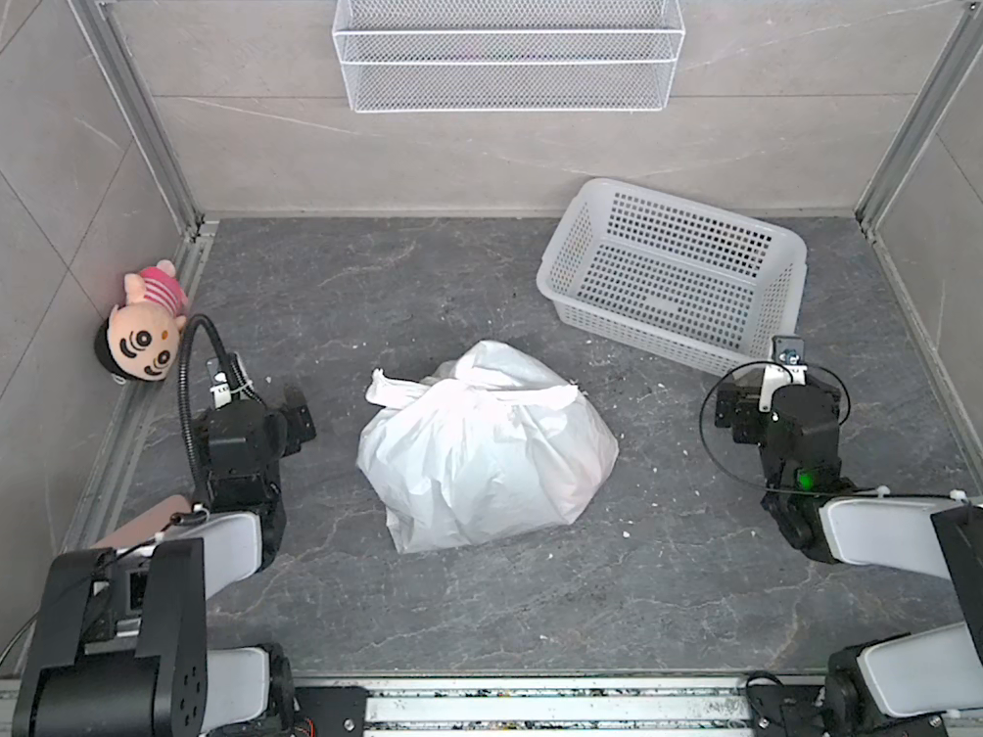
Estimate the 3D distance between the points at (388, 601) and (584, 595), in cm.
23.0
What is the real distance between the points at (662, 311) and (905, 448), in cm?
37.1
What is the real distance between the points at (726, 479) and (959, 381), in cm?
43.9
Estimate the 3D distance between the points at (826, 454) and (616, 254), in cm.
52.6
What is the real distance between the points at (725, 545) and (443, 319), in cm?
50.3
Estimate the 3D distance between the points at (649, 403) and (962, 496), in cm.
49.2
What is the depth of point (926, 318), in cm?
114.1
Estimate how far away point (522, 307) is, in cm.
111.0
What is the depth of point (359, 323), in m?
1.091
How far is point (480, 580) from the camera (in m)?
0.852
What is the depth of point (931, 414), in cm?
100.3
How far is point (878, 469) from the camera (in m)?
0.948
